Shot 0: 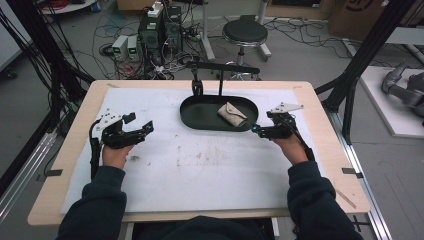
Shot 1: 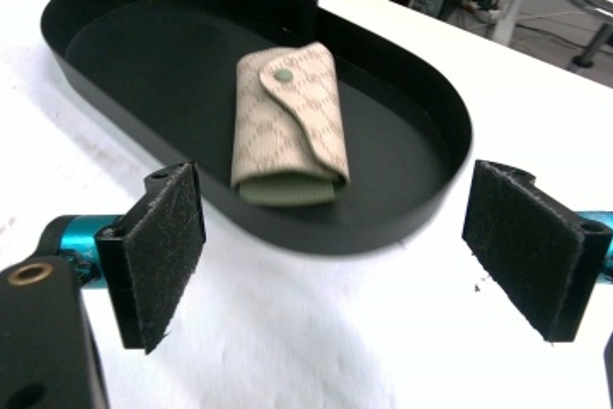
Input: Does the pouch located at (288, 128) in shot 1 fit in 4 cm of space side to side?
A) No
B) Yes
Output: A
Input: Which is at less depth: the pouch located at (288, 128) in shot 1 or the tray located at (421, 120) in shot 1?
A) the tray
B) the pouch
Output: B
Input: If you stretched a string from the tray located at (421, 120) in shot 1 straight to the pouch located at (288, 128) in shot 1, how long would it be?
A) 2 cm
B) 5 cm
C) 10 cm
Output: C
